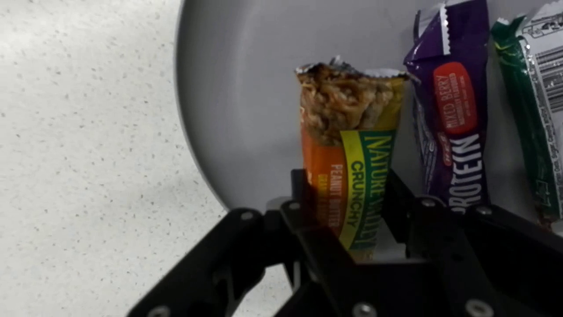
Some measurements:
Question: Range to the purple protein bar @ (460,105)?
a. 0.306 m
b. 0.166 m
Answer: b. 0.166 m

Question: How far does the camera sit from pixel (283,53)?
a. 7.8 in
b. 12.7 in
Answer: a. 7.8 in

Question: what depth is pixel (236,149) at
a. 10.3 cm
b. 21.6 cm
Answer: b. 21.6 cm

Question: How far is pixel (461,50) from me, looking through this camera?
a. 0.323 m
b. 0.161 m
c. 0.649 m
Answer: b. 0.161 m

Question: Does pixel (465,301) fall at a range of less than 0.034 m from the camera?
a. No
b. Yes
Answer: a. No

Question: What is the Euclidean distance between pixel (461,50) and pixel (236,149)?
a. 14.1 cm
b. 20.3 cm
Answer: a. 14.1 cm

